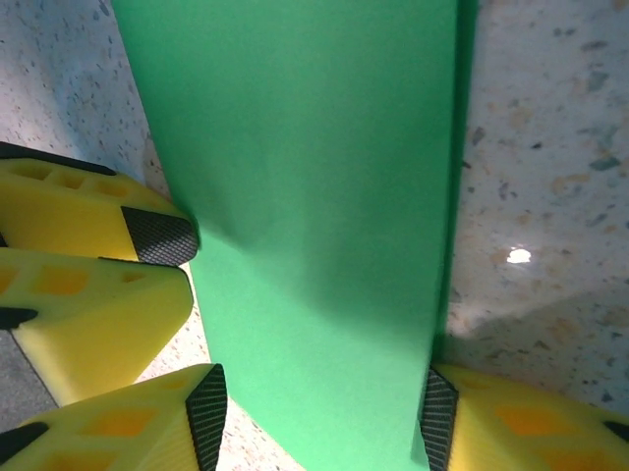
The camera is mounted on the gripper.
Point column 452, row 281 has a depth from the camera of 79 millimetres.
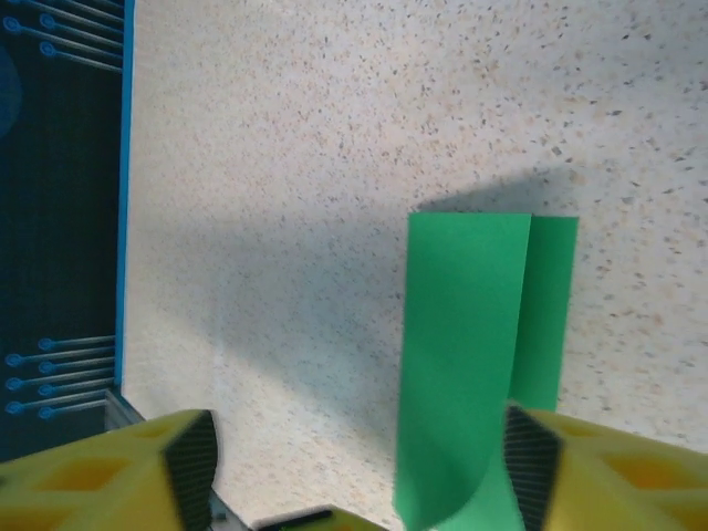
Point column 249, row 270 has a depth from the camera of 403 millimetres.
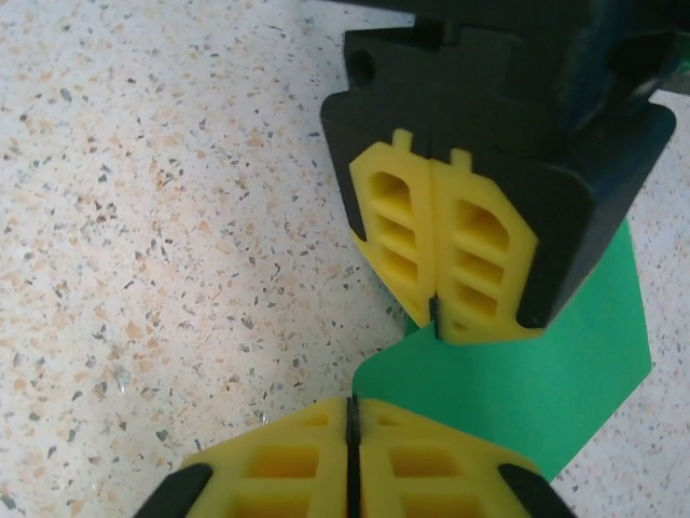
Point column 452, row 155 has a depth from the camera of 68 millimetres.
